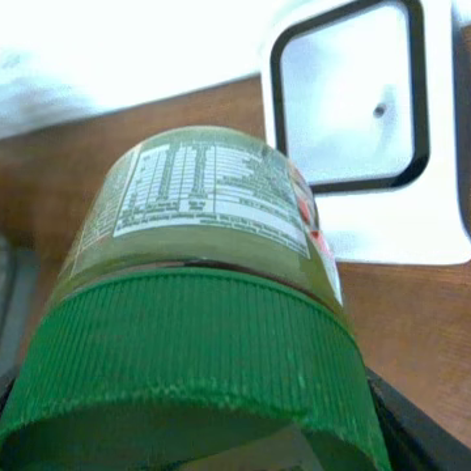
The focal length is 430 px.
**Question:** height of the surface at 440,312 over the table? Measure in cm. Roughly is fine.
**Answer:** Approx. 0 centimetres

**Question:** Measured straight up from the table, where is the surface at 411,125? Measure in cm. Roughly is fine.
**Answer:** Approx. 7 centimetres

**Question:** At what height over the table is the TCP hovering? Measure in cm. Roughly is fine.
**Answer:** Approx. 18 centimetres

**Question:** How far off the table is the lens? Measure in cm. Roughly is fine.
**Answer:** Approx. 25 centimetres

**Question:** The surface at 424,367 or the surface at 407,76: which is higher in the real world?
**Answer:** The surface at 407,76

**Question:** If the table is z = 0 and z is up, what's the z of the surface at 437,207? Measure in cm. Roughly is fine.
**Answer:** Approx. 6 centimetres

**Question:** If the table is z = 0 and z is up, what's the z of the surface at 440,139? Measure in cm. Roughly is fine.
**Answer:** Approx. 7 centimetres

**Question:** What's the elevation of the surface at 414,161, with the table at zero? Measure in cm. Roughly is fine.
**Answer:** Approx. 7 centimetres

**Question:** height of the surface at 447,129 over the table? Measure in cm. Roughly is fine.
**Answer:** Approx. 7 centimetres

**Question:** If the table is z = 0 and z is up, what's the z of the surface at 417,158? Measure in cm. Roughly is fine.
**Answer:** Approx. 7 centimetres

